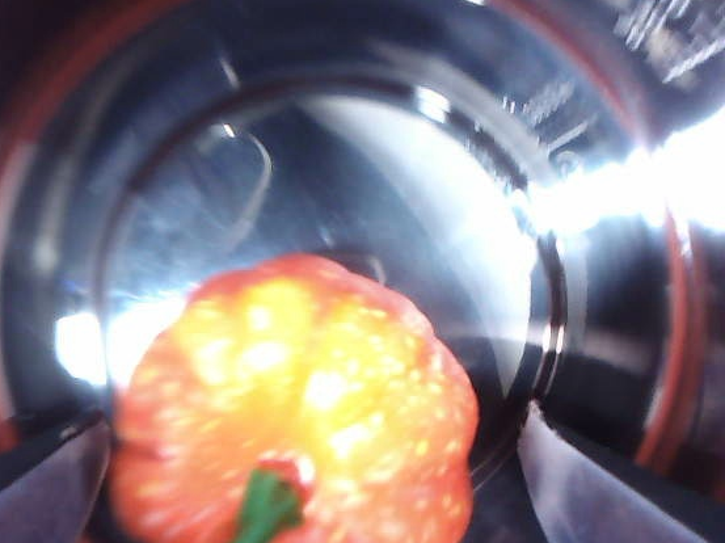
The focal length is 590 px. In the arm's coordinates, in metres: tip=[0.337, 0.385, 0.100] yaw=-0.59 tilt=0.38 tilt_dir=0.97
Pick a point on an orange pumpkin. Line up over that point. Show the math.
Orange pumpkin: at (294, 378)
Where the gripper would land: (315, 424)
Gap right in the image: about -0.004 m
Gap up in the image: about 0.014 m
Image right, in the arm's axes = (cos(yaw), sin(yaw)) = (cos(-0.59), sin(-0.59)) = (0.831, -0.556)
Image up, in the arm's axes = (-sin(yaw), cos(yaw)) = (0.556, 0.831)
Move = gap right * image right + gap up * image up = -0.004 * (0.831, -0.556) + 0.014 * (0.556, 0.831) = (0.004, 0.014) m
New position = tip + move = (0.337, 0.385) + (0.004, 0.014) = (0.341, 0.399) m
Distance to move = sqrt(0.004^2 + 0.014^2) = 0.015 m
Lined up before moving (within 0.02 m)? 0.015 < 0.02, so yes
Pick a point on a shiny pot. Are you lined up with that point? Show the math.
Shiny pot: at (411, 155)
Where the gripper would land: (315, 424)
Gap right in the image: about 0.023 m
Gap up in the image: about 0.063 m
Image right, in the arm's axes = (cos(yaw), sin(yaw)) = (cos(-0.59), sin(-0.59)) = (0.831, -0.556)
Image up, in the arm's axes = (-sin(yaw), cos(yaw)) = (0.556, 0.831)
Move = gap right * image right + gap up * image up = 0.023 * (0.831, -0.556) + 0.063 * (0.556, 0.831) = (0.054, 0.040) m
New position = tip + move = (0.337, 0.385) + (0.054, 0.040) = (0.391, 0.425) m
Distance to move = sqrt(0.054^2 + 0.040^2) = 0.067 m
Lined up (within 0.02 m)? 0.067 >= 0.02, so no
